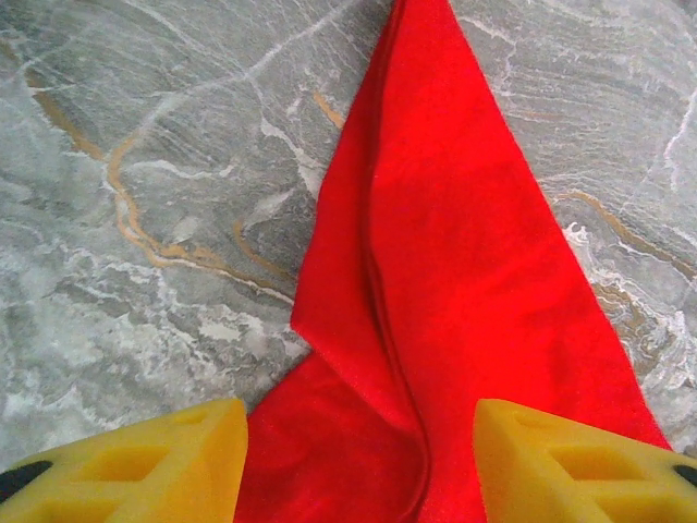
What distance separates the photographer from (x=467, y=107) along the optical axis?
122mm

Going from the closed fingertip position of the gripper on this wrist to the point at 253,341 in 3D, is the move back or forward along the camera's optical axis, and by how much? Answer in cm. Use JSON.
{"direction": "forward", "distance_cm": 2.5}

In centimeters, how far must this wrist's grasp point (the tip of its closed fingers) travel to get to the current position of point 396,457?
4.3

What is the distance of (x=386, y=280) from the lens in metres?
0.121

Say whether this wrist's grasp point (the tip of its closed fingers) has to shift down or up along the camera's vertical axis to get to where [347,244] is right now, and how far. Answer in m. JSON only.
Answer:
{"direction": "up", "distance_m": 0.040}

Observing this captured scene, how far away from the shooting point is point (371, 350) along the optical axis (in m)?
0.122

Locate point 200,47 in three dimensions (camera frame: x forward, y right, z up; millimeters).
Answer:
(110, -40, 56)

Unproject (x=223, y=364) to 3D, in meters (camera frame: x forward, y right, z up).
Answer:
(0.117, -0.036, -0.028)

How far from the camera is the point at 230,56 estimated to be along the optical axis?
0.112 m

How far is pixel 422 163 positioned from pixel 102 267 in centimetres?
9.0

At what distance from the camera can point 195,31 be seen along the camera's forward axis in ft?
0.360

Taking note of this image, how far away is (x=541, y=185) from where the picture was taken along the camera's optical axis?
0.131m

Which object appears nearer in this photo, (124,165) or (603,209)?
(124,165)

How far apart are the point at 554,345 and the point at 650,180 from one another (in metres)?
0.063

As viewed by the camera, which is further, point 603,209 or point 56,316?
point 603,209

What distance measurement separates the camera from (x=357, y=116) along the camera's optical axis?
4.67 inches

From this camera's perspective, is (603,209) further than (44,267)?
Yes

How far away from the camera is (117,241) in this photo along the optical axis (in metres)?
0.110

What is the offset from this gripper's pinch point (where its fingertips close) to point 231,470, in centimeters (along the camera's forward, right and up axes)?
(-0.9, -2.6, -0.6)

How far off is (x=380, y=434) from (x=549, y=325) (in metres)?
0.062

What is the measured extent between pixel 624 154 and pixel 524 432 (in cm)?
10.6

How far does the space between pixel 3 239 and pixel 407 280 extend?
10.4 cm

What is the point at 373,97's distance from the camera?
0.389 feet

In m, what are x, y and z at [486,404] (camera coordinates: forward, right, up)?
(0.086, 0.027, -0.029)

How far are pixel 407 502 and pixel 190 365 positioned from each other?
76mm
